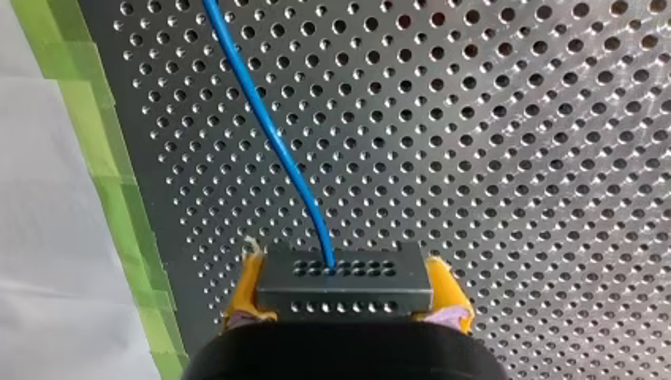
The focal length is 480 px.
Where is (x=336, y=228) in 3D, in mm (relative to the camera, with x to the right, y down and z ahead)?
(-1, 21, 393)

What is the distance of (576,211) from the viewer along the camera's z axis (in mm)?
352

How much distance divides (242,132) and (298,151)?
43mm

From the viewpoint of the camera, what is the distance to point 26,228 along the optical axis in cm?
46.0

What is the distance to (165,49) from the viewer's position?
0.326m

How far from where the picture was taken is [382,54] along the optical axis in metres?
0.306

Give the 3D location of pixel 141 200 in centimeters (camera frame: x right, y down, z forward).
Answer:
(-16.6, -0.3, 40.5)

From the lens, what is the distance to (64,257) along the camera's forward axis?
469mm

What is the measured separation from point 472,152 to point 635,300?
0.189 metres

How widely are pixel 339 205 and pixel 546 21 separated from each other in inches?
7.41

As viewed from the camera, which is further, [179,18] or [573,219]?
[573,219]

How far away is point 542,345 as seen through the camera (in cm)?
42.5

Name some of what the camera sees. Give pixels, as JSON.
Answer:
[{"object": "connector", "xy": [344, 281]}]

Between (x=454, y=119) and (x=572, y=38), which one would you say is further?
(x=454, y=119)

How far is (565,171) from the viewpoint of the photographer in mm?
331

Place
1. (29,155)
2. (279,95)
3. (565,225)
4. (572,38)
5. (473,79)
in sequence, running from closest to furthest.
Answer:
(572,38) < (473,79) < (279,95) < (565,225) < (29,155)

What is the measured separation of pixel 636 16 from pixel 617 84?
40 millimetres

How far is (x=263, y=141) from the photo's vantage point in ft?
1.163
